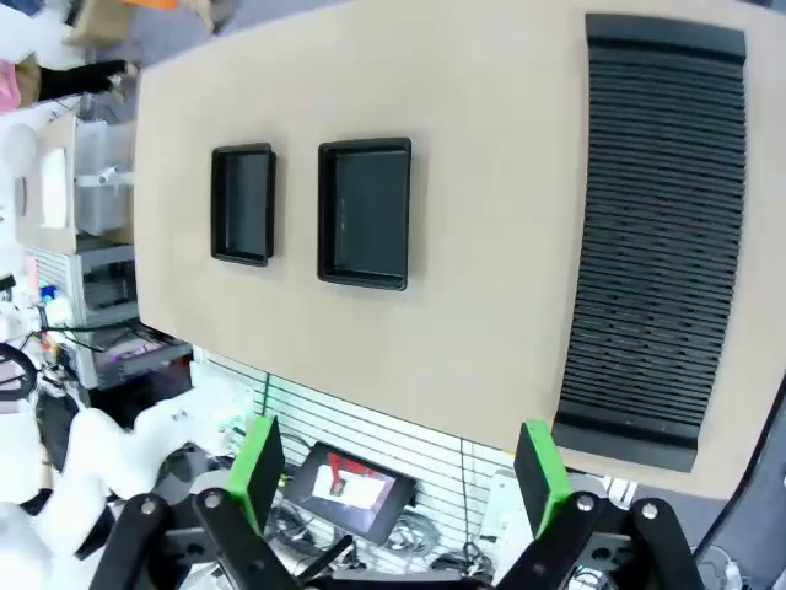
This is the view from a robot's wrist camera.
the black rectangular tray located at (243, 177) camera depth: 680 millimetres
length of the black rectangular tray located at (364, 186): 190 millimetres
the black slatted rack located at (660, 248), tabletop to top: 46 millimetres
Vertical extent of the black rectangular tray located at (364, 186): 25 millimetres
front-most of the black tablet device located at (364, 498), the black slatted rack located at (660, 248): the black slatted rack
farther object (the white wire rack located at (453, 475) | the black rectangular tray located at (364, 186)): the white wire rack
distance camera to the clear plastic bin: 1636 millimetres
